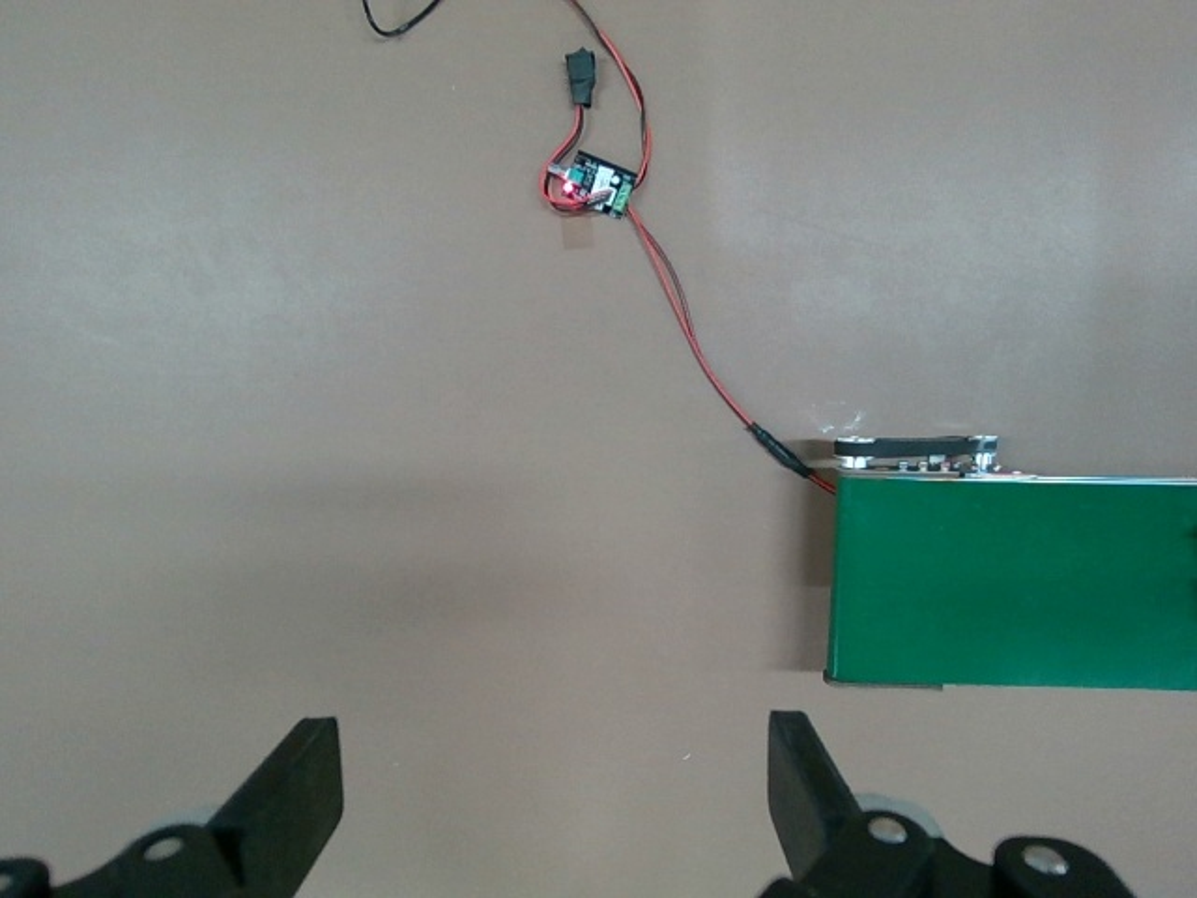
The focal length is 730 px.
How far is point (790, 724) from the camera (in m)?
0.140
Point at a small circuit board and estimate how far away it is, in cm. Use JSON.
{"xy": [595, 178], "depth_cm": 53.8}
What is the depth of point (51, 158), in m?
0.565
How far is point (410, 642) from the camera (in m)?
0.604
